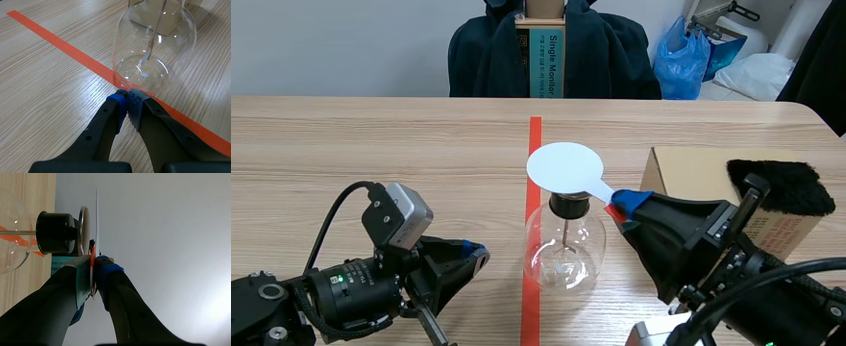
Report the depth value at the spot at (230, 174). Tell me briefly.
The depth is 89.6 cm.
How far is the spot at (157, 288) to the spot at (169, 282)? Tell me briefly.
10.1 cm
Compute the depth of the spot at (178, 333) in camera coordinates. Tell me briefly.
175.7 cm from the camera.
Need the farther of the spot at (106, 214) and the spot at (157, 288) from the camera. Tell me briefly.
It would be the spot at (157, 288).
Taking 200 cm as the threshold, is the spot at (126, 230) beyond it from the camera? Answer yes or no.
no
